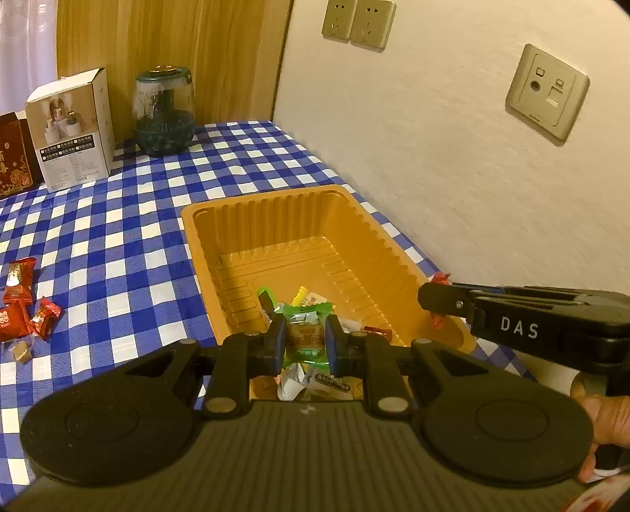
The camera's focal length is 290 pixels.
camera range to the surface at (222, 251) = 34.6 centimeters
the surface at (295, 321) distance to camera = 14.4 centimeters
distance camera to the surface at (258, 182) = 48.0 centimeters
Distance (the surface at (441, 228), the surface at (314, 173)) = 25.6 centimeters
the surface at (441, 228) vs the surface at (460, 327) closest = The surface at (460, 327)
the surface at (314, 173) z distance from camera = 53.3 centimeters
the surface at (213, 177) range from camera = 47.1 centimeters
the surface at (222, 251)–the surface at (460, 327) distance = 27.7 centimeters
